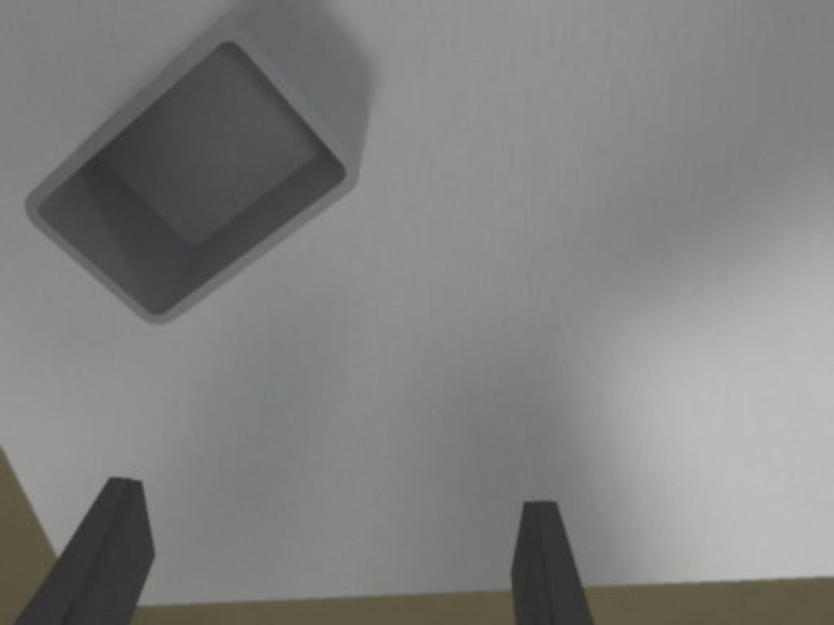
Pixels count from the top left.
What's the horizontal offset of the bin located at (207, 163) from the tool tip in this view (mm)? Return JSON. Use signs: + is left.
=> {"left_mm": 119}
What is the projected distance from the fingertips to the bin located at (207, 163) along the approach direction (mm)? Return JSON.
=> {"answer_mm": 348}
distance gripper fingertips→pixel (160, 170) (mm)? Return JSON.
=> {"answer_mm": 386}
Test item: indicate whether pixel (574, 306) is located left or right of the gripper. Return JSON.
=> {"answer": "right"}
